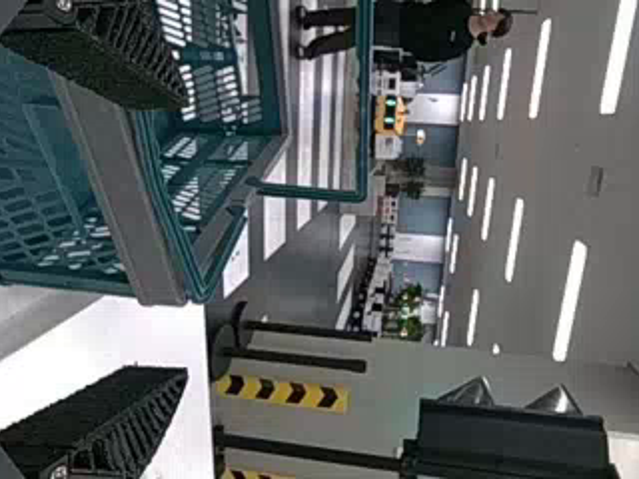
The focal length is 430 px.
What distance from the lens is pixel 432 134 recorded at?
11.871 m

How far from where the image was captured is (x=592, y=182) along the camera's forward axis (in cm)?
364.8

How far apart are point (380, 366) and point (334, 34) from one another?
2.749 m

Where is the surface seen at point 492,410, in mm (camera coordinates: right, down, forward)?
(686, 679, 1667)

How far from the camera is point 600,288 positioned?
3387 mm

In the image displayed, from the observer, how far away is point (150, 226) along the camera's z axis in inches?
10.73

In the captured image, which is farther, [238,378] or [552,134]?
[552,134]

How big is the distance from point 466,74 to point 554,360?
10.320 meters

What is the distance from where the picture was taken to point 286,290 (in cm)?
405.3

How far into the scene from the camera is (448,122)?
38.472 ft

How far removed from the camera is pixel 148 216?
26.9 centimetres

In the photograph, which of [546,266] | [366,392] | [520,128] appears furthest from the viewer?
[520,128]

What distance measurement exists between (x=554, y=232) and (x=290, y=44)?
3371mm

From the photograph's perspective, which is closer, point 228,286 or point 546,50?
point 228,286

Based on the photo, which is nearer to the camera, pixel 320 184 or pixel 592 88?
pixel 592 88

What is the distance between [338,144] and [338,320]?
3146mm

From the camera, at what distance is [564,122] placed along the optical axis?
4.554 metres

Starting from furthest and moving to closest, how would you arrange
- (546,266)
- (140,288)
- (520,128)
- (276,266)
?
1. (520,128)
2. (546,266)
3. (276,266)
4. (140,288)

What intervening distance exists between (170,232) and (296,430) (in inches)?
102.61

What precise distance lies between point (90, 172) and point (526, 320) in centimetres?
580.4

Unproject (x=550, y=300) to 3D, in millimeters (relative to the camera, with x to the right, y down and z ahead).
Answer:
(2518, 666, 4536)

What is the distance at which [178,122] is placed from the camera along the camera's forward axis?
21.46 inches

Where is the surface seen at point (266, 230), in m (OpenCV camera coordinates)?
(-0.393, -0.069, 3.331)
